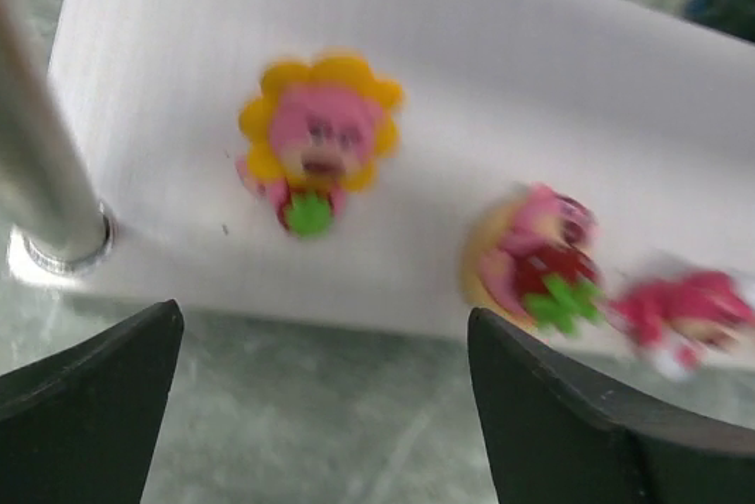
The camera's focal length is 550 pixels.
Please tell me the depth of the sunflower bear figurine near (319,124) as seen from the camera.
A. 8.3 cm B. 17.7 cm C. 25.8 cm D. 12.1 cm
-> B
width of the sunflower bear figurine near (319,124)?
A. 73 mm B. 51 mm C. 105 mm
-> B
